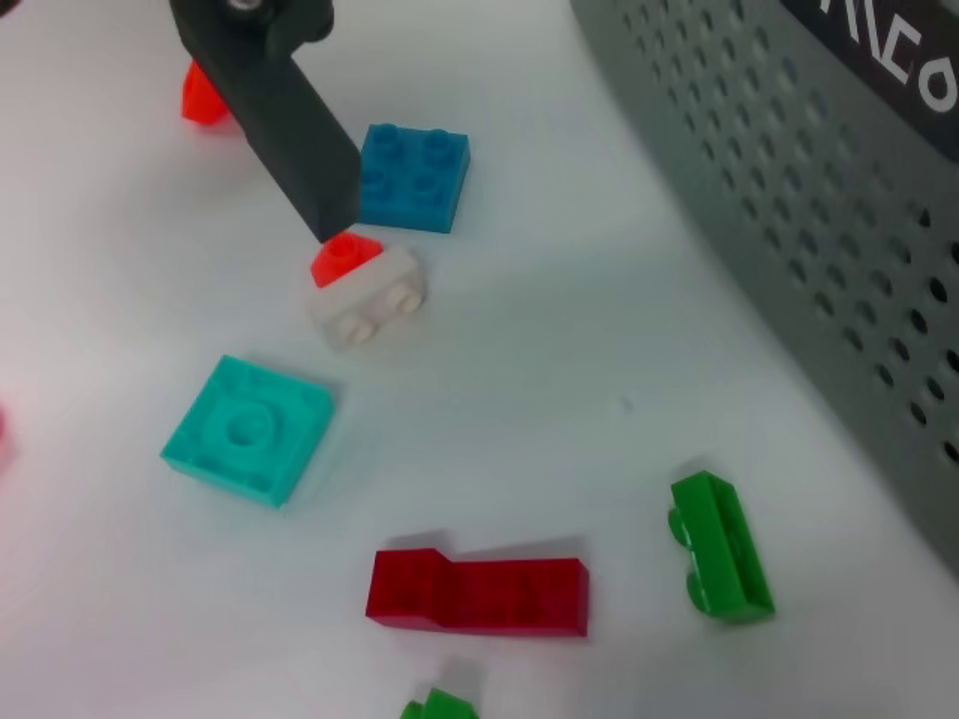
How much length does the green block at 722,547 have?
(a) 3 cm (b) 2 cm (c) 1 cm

(a)

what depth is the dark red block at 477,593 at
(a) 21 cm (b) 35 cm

(a)

